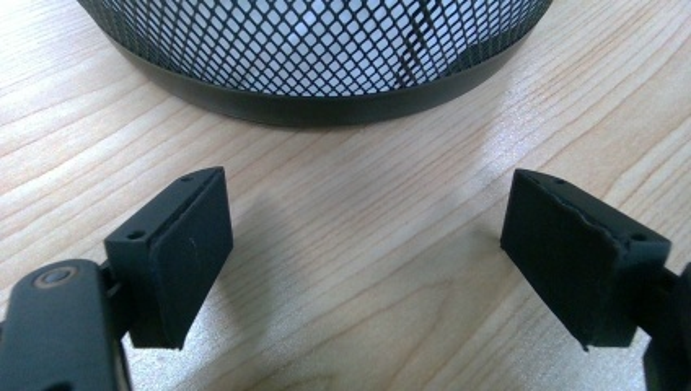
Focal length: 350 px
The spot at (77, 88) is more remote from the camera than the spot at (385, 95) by two centimetres.
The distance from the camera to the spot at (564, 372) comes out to nine centimetres.
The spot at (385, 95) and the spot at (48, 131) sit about eleven centimetres from each other.
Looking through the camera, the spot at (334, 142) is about twelve centimetres away.
